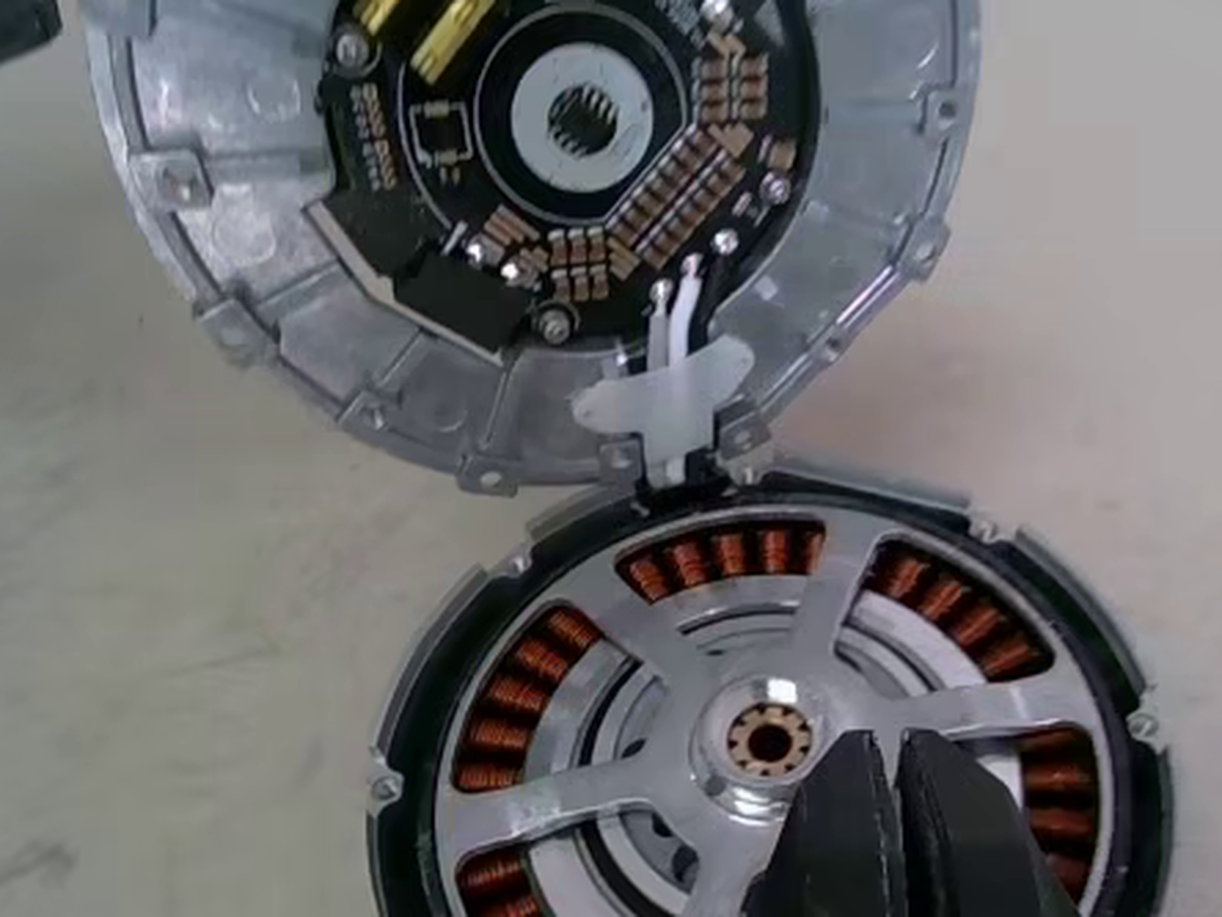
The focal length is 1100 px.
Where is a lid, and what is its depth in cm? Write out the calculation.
Location: (549, 210)
Opposite edges: (138, 220), (942, 220)
Size in pixels = 942 - 138 = 804 px
Physical size ≈ 8.8 cm
Depth = focal length · physical size / size in pixels = 1100 · 8.8 / 804 = 12.0 cm
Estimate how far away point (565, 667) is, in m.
0.13
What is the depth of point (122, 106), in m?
0.10
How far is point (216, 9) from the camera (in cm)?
10.0
